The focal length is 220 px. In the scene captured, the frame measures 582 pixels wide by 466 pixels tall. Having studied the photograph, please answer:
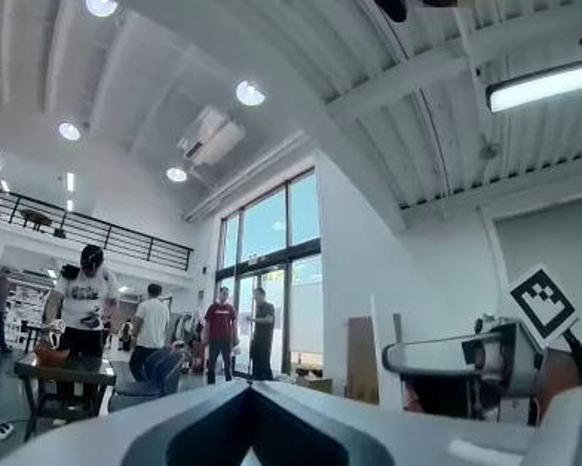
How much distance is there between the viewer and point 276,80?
1.262 metres

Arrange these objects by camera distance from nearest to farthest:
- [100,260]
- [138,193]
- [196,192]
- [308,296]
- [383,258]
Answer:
1. [100,260]
2. [383,258]
3. [308,296]
4. [138,193]
5. [196,192]

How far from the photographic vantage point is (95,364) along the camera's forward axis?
0.985 m

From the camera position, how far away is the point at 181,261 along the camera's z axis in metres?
6.057

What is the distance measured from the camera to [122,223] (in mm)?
5021

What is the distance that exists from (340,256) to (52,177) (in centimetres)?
728.3

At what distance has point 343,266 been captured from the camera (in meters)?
3.346

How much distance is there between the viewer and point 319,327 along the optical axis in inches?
139.92

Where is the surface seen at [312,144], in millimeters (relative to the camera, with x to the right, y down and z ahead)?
(453, -1756, 4479)

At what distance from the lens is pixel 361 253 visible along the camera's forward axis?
324.3 cm

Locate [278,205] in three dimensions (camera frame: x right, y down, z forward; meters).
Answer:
(-0.279, -0.635, 5.201)

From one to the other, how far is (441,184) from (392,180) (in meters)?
0.648

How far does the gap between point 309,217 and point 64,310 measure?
13.250 ft

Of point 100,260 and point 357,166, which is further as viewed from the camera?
point 357,166

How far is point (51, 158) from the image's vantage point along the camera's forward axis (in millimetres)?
3804

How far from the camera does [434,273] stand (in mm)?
2571

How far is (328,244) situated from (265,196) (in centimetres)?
249.9

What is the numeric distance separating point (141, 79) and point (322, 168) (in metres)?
4.390

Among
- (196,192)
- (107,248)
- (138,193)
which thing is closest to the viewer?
(107,248)

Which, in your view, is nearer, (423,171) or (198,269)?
(423,171)

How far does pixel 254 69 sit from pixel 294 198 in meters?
3.771

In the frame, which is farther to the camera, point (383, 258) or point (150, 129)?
point (150, 129)

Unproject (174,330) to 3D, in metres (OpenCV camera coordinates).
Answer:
(-2.917, 2.440, 4.809)
